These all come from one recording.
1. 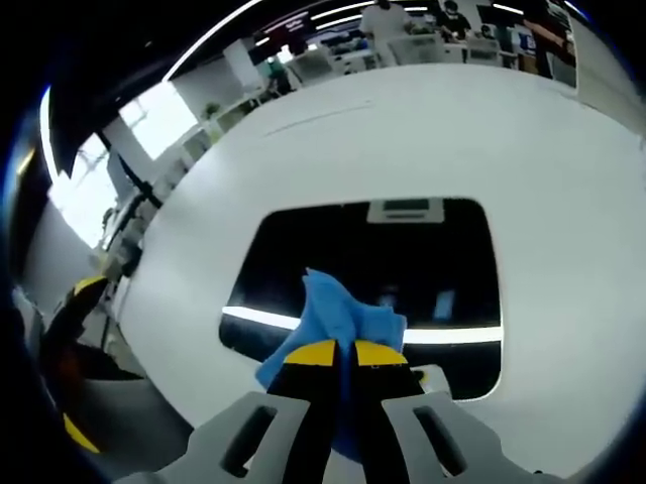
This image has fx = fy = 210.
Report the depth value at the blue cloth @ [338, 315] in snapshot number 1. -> about 4.6 inches
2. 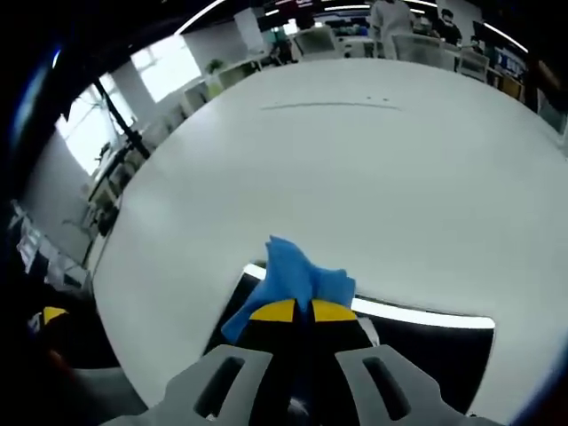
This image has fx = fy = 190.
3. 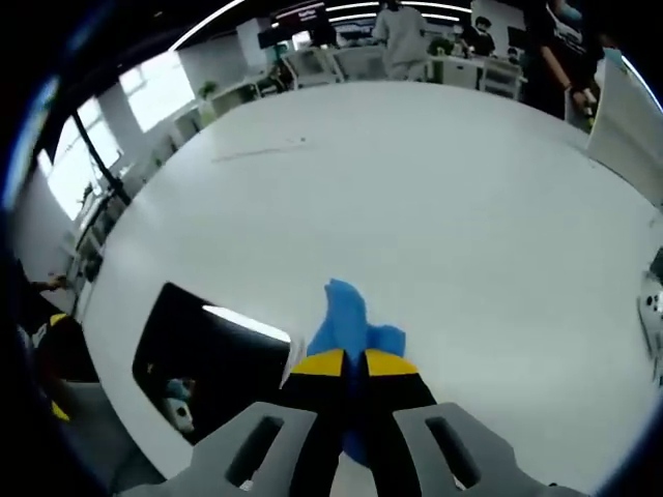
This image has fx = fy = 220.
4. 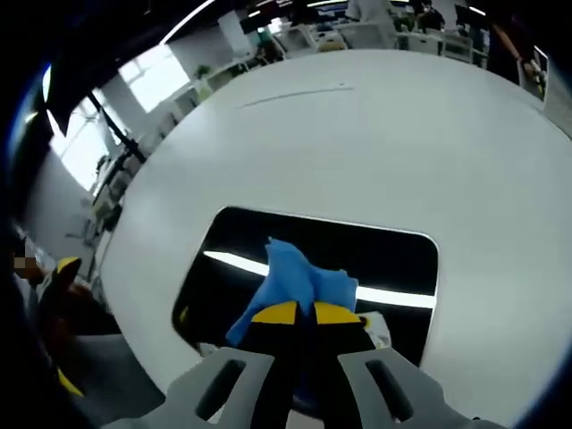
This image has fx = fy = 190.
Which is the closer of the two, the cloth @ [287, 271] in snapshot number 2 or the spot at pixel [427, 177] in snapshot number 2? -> the cloth @ [287, 271] in snapshot number 2
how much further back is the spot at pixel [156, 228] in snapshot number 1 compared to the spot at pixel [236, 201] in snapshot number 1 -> about 5.5 inches
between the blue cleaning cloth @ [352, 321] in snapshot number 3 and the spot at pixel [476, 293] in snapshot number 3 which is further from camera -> the spot at pixel [476, 293] in snapshot number 3
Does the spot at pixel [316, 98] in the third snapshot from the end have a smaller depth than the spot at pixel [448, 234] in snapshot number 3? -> no
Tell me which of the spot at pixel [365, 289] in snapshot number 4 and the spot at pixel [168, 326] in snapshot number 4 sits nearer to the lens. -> the spot at pixel [365, 289] in snapshot number 4
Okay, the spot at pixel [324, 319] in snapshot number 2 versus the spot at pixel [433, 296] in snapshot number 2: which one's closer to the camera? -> the spot at pixel [324, 319] in snapshot number 2
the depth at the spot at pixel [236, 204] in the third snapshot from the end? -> about 8.5 inches
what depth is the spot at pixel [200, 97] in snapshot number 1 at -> about 131.6 inches
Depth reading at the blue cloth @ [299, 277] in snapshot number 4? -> about 4.5 inches
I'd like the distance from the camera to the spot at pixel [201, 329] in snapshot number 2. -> about 5.5 inches
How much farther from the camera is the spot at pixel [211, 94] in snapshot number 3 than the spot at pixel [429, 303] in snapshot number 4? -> 100.9 inches
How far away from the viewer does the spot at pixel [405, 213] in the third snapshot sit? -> about 9.3 inches
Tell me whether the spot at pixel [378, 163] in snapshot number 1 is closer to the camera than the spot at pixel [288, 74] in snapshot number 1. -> yes
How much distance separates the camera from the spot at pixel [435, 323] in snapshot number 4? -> about 3.7 inches
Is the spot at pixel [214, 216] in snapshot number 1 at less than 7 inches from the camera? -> no
